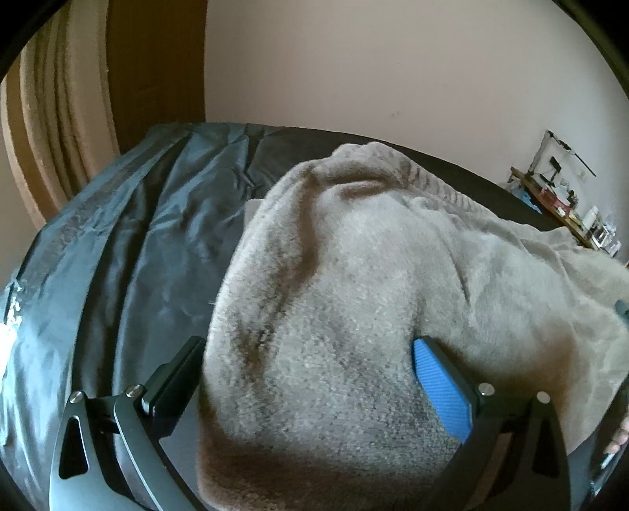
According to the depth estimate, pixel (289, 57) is 97.9 cm from the camera.
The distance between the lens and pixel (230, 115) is 128.5 cm.
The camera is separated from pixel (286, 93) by 116.0 cm.
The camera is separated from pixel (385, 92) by 108.7 cm.
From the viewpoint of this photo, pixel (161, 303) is 14.1 cm away.
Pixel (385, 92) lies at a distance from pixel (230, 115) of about 97.4 cm.
